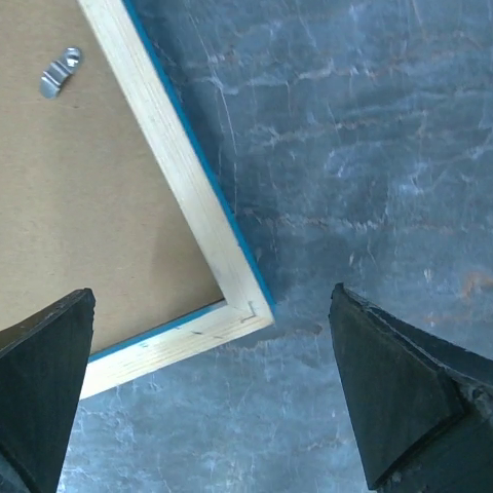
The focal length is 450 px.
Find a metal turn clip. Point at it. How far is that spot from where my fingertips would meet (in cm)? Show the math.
Where the fingertips would meet: at (210, 298), depth: about 15.0 cm
Metal turn clip: at (58, 74), depth: about 18.2 cm
Ahead = object depth - fingertip depth = 18.2 - 15.0 = 3.2 cm
Right of the fingertips: about -6.3 cm
Down from the fingertips: about -8.8 cm
Distance = sqrt(ahead^2 + right^2 + down^2) = sqrt(3.2^2 + (-6.3)^2 + (-8.8)^2) = 11.3 cm
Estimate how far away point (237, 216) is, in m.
0.19
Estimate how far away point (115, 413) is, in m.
0.22
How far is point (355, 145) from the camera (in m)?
0.18
